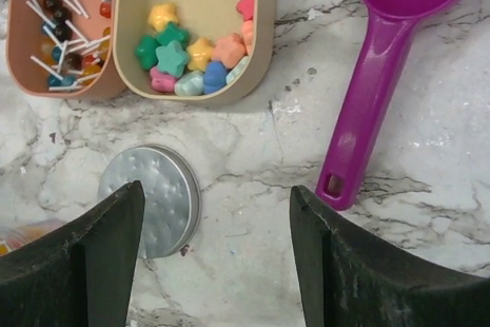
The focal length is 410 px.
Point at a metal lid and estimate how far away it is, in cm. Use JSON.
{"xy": [168, 179], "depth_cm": 29.6}
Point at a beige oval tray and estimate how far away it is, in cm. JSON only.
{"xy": [208, 12], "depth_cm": 29.1}
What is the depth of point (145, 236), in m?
0.302
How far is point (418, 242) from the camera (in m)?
0.243
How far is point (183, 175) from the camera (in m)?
0.291
